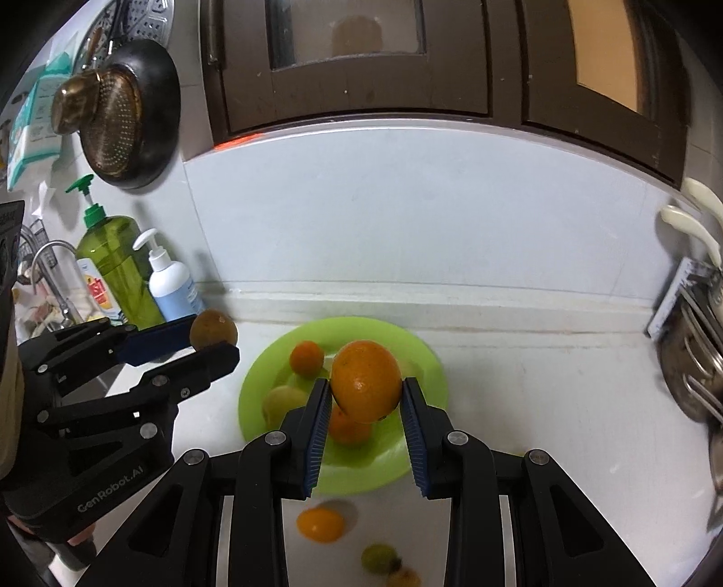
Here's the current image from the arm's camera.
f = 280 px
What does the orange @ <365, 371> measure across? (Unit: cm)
2.9 centimetres

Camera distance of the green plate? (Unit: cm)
21.7 centimetres

